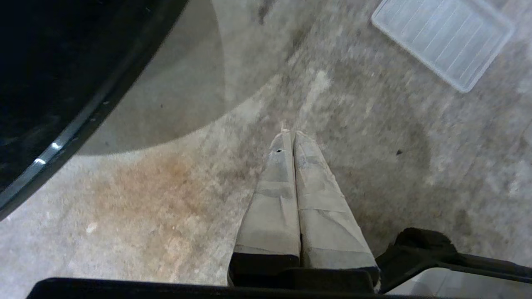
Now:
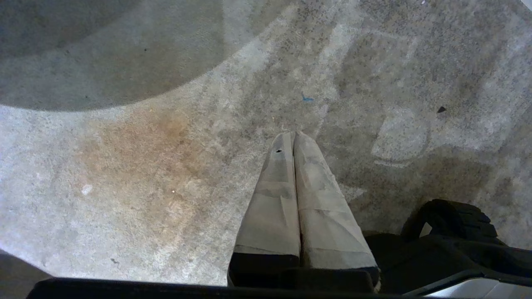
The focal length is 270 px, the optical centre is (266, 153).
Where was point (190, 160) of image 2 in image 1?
[191, 198]
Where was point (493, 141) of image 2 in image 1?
[444, 178]
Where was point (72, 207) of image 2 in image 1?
[74, 246]
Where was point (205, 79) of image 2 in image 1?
[209, 129]
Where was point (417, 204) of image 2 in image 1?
[392, 236]
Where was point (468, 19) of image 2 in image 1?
[406, 86]
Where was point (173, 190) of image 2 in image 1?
[174, 227]
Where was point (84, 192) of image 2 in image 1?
[88, 230]
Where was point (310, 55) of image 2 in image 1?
[292, 111]
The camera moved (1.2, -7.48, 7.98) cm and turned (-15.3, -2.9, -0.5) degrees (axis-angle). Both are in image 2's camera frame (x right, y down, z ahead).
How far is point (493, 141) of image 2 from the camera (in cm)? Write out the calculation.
Same point in image 1: (444, 178)
Lens distortion: small
Corrected for the turn = (444, 178) rotated by (15.3, 2.9, 0.5) degrees = (466, 107)
Disparity in y = 107 − 141 = -34 px
Pixels from centre = 107 − 153 = -46 px
Depth = (focal length × move down − pixels from centre × move ahead) ÷ disparity = (270 × (-7.48) − (-46) × 7.98) ÷ (-34) = (-2019.6 − (-367.08)) ÷ (-34) = -1652.52 ÷ (-34) = 48.6 cm
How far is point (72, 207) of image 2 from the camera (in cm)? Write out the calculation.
Same point in image 1: (74, 246)
Lens distortion: small
Corrected for the turn = (74, 246) rotated by (15.3, 2.9, 0.5) degrees = (102, 167)
Disparity in y = 167 − 207 = -40 px
Pixels from centre = 167 − 153 = 14 px
Depth = (focal length × move down − pixels from centre × move ahead) ÷ disparity = (270 × (-7.48) − 14 × 7.98) ÷ (-40) = (-2019.6 − 111.72) ÷ (-40) = -2131.32 ÷ (-40) = 53.3 cm
